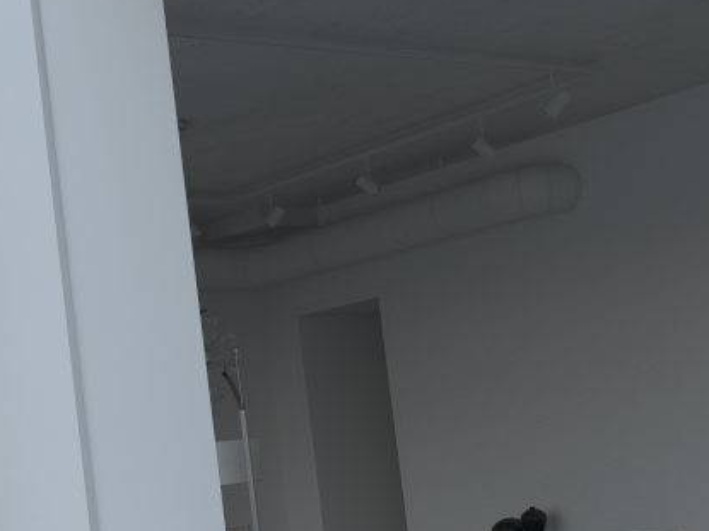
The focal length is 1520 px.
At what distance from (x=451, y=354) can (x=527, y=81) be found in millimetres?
2762

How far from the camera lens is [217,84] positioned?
753 cm

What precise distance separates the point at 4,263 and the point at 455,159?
6.46m

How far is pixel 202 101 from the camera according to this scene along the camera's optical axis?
7.83 m

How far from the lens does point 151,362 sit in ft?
11.2

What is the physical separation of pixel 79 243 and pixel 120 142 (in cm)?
27

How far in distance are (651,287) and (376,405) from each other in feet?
11.3

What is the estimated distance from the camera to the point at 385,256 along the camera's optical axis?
11107 mm

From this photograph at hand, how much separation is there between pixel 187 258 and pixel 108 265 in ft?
0.72

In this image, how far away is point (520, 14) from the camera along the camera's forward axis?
277 inches

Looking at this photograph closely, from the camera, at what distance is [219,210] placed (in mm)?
11221

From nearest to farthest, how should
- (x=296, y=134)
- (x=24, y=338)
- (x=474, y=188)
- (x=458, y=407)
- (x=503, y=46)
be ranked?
(x=24, y=338), (x=503, y=46), (x=296, y=134), (x=474, y=188), (x=458, y=407)

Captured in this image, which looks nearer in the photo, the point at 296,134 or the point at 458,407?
the point at 296,134

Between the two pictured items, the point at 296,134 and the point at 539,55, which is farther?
the point at 296,134

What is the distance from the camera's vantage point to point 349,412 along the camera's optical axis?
1205cm

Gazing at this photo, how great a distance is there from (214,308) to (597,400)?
11.3 feet

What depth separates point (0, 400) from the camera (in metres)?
4.27

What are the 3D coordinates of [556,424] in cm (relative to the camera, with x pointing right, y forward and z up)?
(130, 992, -104)

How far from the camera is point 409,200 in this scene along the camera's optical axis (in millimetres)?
10406

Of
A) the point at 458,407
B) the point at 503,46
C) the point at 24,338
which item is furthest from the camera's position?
the point at 458,407

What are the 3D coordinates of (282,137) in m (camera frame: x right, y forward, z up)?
(-0.43, 8.97, 0.75)

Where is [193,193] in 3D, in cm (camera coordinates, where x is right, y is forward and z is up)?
(-110, 1039, 49)

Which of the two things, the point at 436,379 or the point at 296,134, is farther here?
the point at 436,379
